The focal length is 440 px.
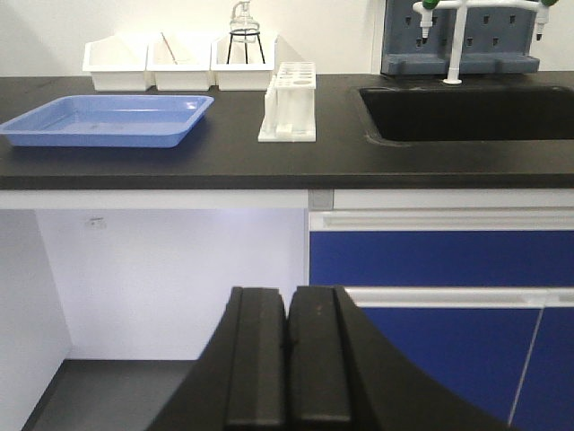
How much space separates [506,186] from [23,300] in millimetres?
1060

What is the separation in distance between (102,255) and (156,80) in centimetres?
46.9

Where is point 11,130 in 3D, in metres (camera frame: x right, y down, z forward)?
(-0.461, -0.119, 0.748)

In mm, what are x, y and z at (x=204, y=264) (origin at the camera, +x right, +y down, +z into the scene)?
(-217, 164, 1159)

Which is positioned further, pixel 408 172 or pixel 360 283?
pixel 360 283

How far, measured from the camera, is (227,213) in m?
1.10

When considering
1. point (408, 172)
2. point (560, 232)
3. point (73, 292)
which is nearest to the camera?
point (408, 172)

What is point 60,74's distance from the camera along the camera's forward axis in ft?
4.38

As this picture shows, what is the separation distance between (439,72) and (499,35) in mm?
209

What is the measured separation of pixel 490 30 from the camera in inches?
47.84

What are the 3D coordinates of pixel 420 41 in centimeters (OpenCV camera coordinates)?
(36.5, -44.0, 122.8)

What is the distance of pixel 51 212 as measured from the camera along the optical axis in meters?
1.11

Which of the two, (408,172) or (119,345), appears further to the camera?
(119,345)

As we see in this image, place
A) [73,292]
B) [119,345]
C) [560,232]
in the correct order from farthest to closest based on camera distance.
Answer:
[119,345] → [73,292] → [560,232]

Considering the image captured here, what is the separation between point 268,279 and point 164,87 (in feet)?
1.85

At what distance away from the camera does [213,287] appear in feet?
3.91

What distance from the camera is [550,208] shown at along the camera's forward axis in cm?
67.0

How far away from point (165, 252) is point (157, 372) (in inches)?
15.57

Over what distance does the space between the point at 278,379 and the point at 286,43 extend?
1284 millimetres

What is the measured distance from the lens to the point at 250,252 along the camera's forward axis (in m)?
1.14

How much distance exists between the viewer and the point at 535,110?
110.9cm

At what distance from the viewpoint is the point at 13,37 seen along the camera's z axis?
1.29 metres

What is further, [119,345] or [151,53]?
[119,345]
